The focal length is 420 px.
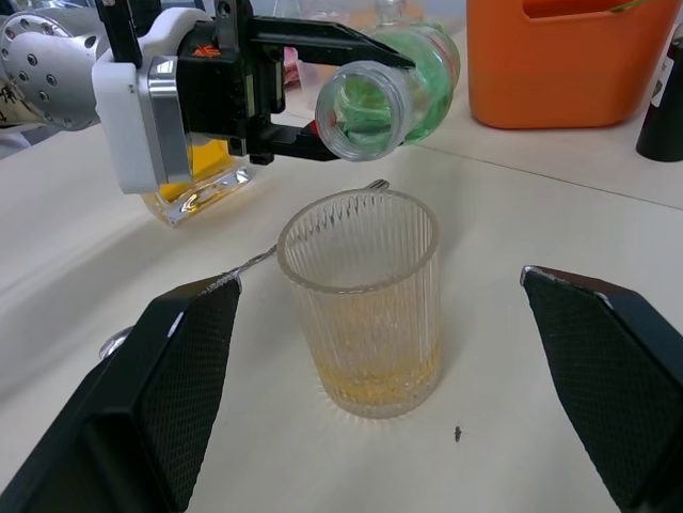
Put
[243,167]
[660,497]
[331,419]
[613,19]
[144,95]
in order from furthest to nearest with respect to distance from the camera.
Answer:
[243,167] > [613,19] > [331,419] > [144,95] > [660,497]

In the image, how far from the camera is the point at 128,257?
1.128ft

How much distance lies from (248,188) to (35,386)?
22.5 cm

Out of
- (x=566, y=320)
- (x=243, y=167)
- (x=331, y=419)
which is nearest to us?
(x=566, y=320)

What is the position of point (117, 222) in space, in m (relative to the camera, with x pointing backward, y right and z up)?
(-0.388, -0.204, 0.028)

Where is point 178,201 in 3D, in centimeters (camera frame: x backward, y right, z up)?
(-36.3, -13.8, 4.4)

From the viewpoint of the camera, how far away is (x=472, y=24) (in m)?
0.36

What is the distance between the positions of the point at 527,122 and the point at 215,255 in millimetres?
303

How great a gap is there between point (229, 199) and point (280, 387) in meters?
0.21

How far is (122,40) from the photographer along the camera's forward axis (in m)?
0.16

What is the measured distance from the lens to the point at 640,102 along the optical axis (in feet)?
1.22

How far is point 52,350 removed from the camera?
275 millimetres

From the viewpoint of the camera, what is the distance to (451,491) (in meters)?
0.18

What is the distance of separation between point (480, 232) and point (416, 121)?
5.25 inches

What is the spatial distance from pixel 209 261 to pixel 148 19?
0.17 meters

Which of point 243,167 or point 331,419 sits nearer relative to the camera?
point 331,419

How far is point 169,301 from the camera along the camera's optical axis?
0.246 ft

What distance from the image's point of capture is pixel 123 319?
0.944ft

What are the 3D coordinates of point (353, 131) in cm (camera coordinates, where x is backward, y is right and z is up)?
(-18.0, 0.6, 5.2)

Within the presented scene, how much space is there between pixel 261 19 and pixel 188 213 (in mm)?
223

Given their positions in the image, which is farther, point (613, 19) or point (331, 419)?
point (613, 19)

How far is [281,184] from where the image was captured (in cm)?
39.5

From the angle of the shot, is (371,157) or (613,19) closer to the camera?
(371,157)
